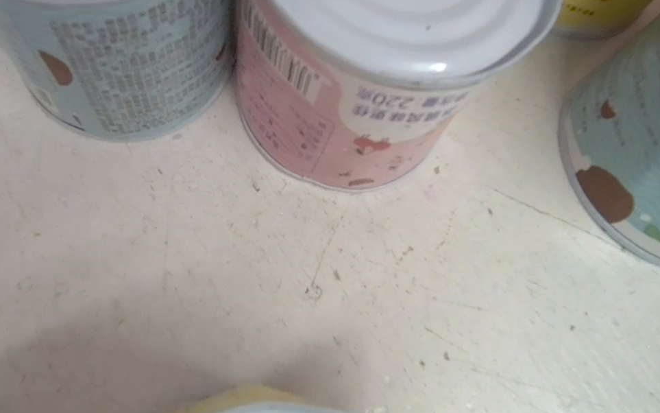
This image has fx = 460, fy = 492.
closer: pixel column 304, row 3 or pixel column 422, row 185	pixel column 304, row 3
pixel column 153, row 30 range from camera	101 mm
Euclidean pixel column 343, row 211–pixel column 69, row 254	85 mm
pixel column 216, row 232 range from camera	139 mm
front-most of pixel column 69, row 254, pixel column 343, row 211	pixel column 69, row 254
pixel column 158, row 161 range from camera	141 mm
